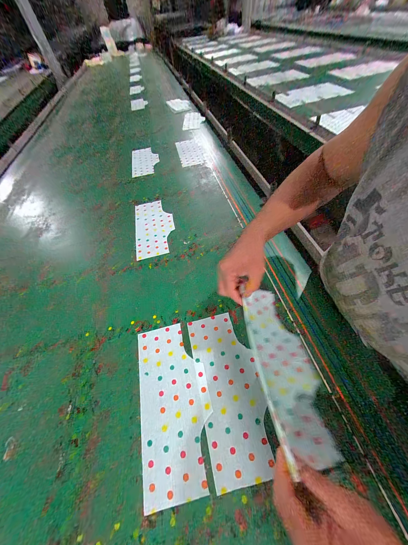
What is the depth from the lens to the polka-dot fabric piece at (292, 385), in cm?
36.0
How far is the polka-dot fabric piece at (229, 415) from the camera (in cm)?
38.6
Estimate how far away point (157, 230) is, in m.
0.69
